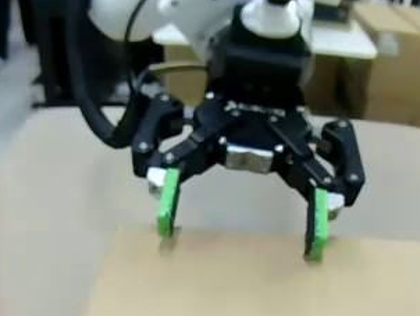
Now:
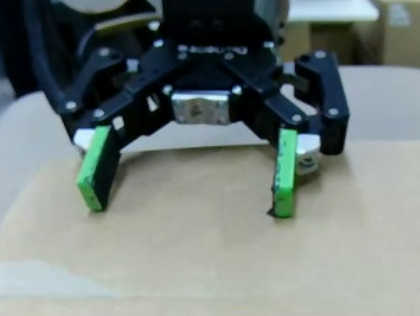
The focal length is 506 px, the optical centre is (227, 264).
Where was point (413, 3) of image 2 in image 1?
[404, 34]
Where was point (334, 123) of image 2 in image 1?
moved
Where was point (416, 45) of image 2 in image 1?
[402, 75]
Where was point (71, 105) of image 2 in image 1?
moved
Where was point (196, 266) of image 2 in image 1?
out of view
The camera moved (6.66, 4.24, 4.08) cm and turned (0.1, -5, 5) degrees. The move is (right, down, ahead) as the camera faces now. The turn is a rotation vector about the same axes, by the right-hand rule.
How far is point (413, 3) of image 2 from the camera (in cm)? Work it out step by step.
Same point in image 1: (404, 34)
Lens distortion: too large to triangulate
Depth by eye ≈ 197.9 cm
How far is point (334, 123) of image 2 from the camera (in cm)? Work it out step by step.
Same point in image 1: it moved, so can't triangulate
Depth by eye ≈ 23.4 cm
